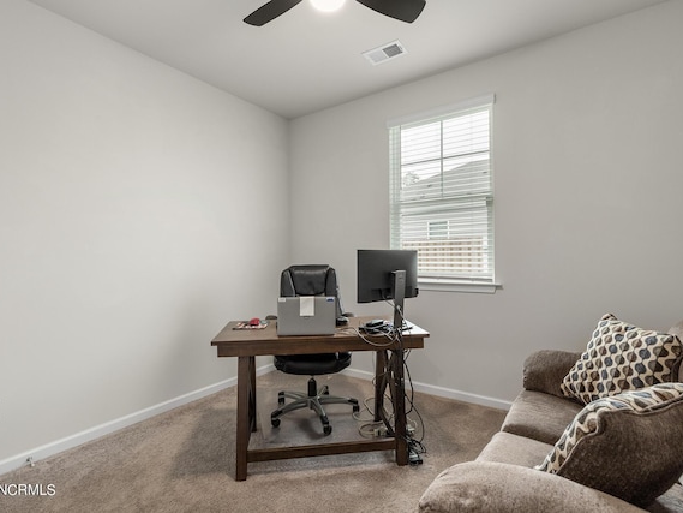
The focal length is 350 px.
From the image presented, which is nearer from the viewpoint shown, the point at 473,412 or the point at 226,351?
the point at 226,351

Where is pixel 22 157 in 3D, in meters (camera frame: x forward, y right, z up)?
(2.03, -1.88, 0.58)

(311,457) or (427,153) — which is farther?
(427,153)

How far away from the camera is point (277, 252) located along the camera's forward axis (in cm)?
386

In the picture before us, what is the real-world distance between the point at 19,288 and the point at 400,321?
225 centimetres

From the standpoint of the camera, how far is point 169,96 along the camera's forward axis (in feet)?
9.30

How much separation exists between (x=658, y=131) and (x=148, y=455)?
3.72m

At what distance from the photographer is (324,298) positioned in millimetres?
2010

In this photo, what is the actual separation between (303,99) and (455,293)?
236 cm

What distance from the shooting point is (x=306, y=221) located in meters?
3.86

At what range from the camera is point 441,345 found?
9.97 ft

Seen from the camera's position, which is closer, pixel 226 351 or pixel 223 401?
pixel 226 351

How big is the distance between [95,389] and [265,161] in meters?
2.51

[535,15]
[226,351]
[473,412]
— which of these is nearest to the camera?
[226,351]

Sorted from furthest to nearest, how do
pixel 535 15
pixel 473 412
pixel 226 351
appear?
pixel 473 412, pixel 535 15, pixel 226 351

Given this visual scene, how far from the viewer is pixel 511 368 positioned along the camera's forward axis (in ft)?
8.91

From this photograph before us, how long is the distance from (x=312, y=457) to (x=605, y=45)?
3234mm

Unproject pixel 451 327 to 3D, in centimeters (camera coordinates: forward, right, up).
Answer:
(298, 92, -59)

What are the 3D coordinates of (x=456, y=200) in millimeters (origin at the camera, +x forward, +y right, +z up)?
(2962, 960, 472)

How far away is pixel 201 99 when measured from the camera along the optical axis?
3078 millimetres

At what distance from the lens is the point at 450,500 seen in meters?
0.83

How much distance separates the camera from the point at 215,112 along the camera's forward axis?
320cm

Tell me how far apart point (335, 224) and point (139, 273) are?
6.01ft
